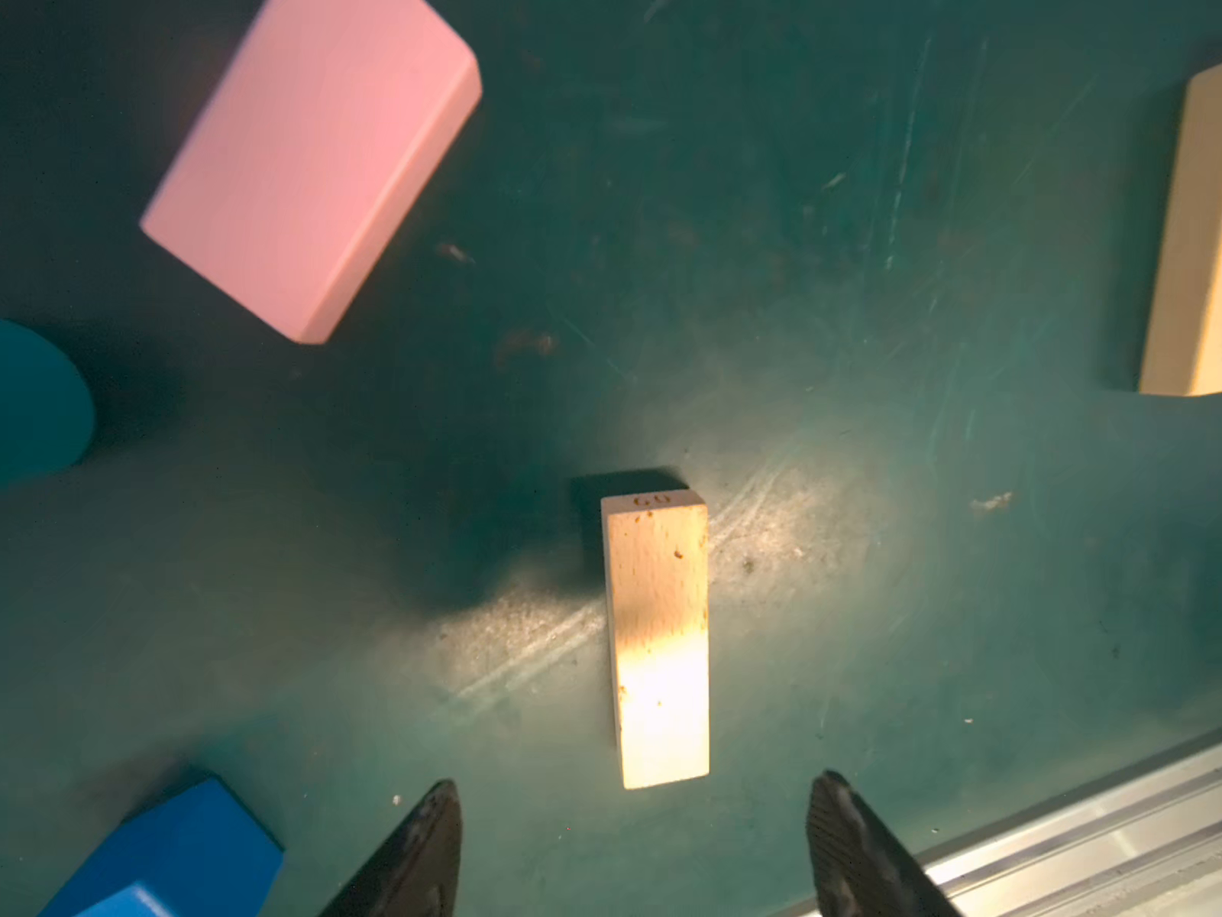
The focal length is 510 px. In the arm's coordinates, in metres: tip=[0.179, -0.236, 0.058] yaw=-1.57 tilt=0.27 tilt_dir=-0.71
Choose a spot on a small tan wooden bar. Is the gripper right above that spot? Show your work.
Small tan wooden bar: at (656, 635)
Going straight down, the gripper lands at: (606, 673)
Offset right in the picture ~ 0.012 m
Offset up in the picture ~ 0.010 m
Picture right, in the arm's axes = (cos(yaw), sin(yaw)) = (cos(-1.57), sin(-1.57)) = (0.001, -1.000)
Picture up, in the arm's axes = (-sin(yaw), cos(yaw)) = (1.000, 0.001)
Move = offset right * picture right + offset up * picture up = 0.012 * (0.001, -1.000) + 0.010 * (1.000, 0.001) = (0.010, -0.012) m
Target = tip + move = (0.179, -0.236) + (0.010, -0.012) = (0.189, -0.248) m
Length of the move = sqrt(0.010**2 + (-0.012)**2) = 0.016 m
Lined up (within 0.02 m)? 0.016 < 0.02, so yes
